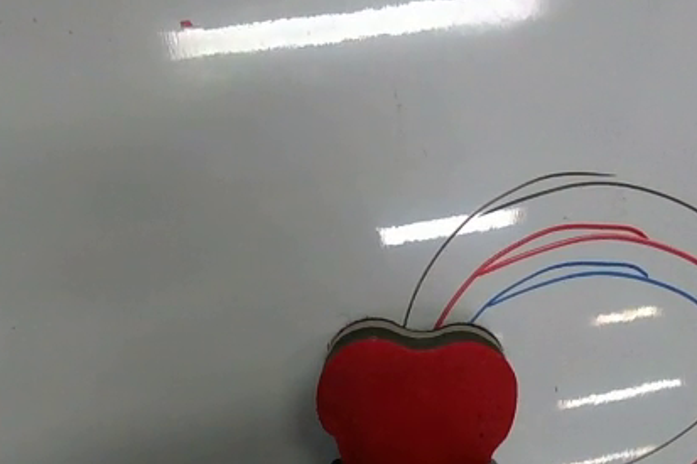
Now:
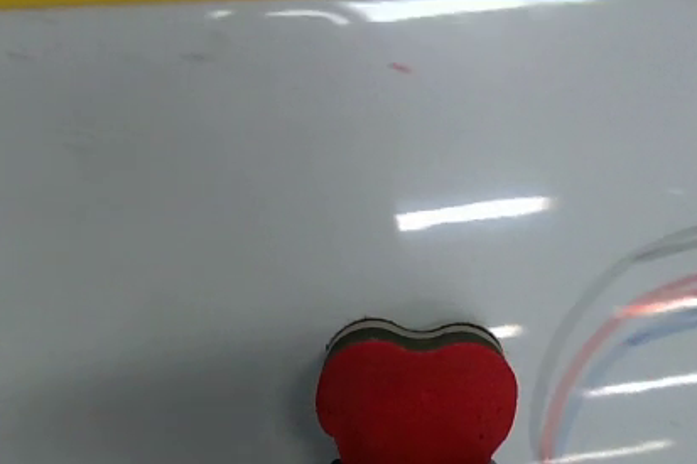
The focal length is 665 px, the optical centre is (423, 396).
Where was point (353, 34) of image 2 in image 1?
out of view
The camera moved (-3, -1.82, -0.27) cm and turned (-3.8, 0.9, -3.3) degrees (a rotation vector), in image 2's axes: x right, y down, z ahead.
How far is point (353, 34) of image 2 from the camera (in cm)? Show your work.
Same point in image 1: out of view, so can't triangulate
Estimated depth ≈ 11.5 cm
